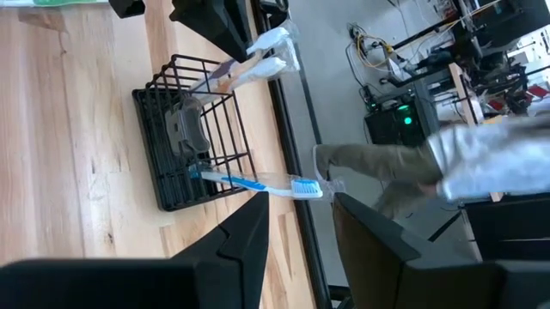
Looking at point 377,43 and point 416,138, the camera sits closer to point 416,138.
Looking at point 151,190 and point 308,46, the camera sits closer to point 151,190.
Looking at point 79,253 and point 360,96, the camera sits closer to point 79,253.
